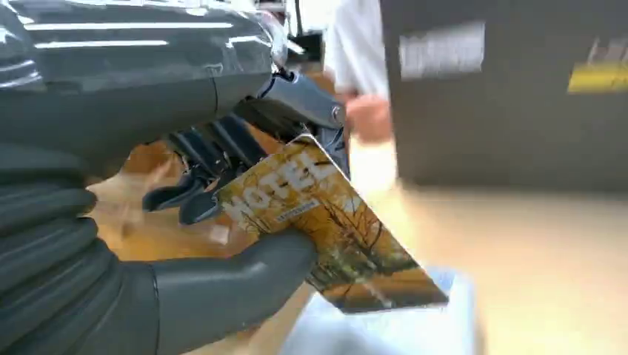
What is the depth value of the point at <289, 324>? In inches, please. 7.3 inches
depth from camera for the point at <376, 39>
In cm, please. 81.9 centimetres
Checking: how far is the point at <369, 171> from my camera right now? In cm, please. 38.3 centimetres
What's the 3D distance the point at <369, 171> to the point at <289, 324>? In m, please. 0.232 metres
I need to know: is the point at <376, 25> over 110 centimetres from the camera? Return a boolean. false
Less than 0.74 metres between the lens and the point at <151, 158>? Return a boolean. true
